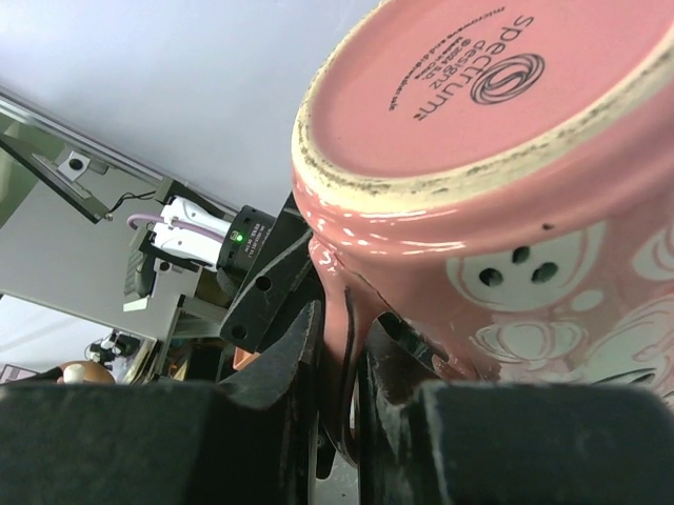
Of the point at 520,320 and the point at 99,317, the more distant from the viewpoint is the point at 99,317.
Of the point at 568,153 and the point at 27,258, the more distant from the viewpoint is the point at 27,258.
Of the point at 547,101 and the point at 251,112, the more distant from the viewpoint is the point at 251,112.
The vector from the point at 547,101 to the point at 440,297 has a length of 42 millimetres.
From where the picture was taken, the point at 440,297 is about 87 millimetres away.
